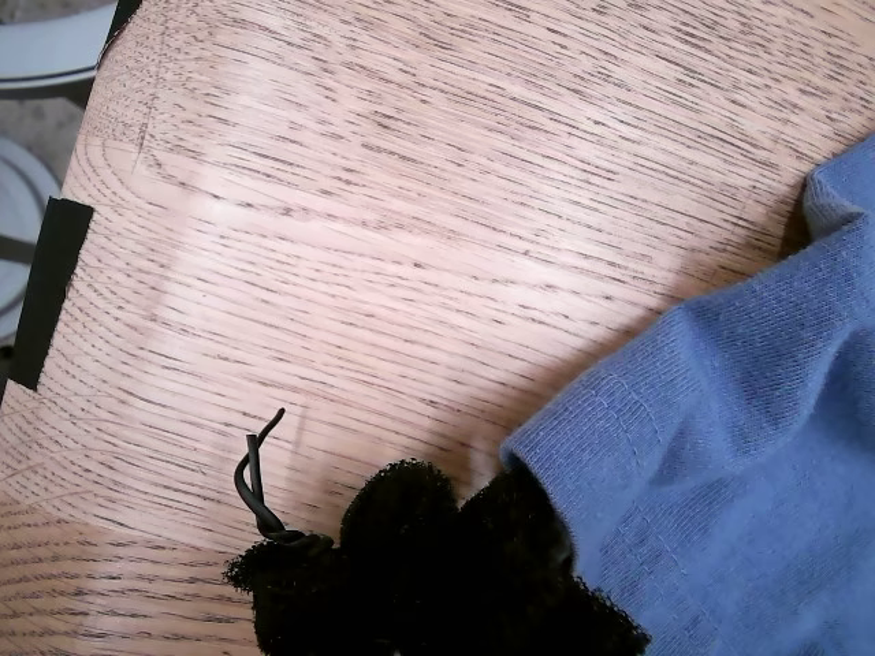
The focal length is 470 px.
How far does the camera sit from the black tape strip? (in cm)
8.1

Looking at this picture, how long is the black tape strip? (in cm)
3.2

